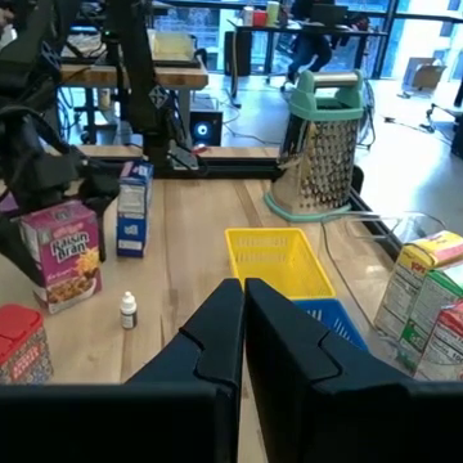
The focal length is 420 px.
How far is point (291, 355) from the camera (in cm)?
6.6
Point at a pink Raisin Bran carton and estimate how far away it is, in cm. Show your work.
Pixel: (61, 229)
Edges: (36, 262), (98, 250)
Size in the image = √((98 - 36)² + (262 - 250)²) = 63 px
Actual size ≈ 7.6 cm
Distance from the camera = focal length × actual size / size in the image = 420 × 7.6 / 63 = 50.7 cm
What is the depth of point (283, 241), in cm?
60.0
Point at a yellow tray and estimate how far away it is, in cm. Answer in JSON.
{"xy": [272, 252], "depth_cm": 60.4}
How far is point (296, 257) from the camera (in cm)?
58.5
